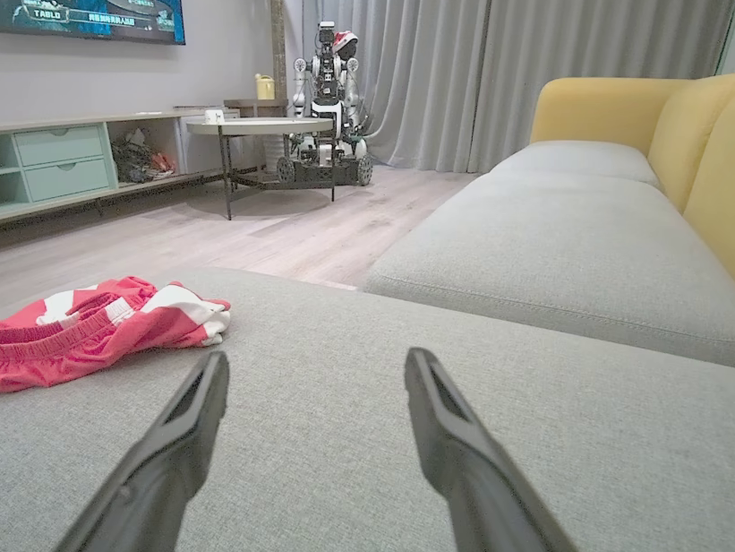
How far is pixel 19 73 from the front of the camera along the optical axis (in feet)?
6.618

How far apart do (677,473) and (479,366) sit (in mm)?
151

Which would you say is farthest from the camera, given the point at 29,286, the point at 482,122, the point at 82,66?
the point at 482,122

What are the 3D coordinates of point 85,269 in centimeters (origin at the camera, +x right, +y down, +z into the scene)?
(-111.6, -3.4, 163.4)

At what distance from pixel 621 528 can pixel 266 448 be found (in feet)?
0.695

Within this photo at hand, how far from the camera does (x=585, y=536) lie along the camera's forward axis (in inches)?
9.32

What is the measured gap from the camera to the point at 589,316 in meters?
0.622

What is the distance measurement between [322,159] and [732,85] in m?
2.307

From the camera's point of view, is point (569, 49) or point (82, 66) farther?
point (569, 49)

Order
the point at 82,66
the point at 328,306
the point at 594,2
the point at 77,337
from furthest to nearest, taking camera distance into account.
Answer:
the point at 594,2 → the point at 82,66 → the point at 328,306 → the point at 77,337

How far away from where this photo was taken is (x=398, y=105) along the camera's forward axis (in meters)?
4.104

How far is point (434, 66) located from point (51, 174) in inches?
118.48

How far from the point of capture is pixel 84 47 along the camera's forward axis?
7.584ft

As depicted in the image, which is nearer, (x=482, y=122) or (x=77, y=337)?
(x=77, y=337)

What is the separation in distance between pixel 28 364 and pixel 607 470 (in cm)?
45.3

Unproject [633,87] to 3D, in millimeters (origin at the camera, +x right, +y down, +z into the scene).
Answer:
(1392, -987, 2606)

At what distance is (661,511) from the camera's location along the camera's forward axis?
9.98 inches

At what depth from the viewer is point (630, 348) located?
46.4cm

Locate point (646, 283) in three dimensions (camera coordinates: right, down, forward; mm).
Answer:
(389, 13, 670)

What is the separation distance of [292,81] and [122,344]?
12.339 ft

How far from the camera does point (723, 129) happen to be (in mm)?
1284

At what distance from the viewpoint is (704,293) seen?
66.7cm

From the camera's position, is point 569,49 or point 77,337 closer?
point 77,337
